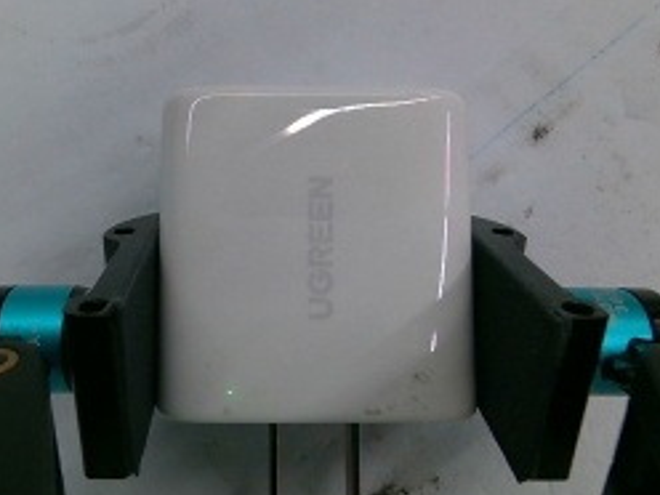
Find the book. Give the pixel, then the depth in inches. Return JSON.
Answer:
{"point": null, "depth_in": null}
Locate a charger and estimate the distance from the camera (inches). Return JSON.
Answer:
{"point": [312, 254], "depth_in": 2.9}
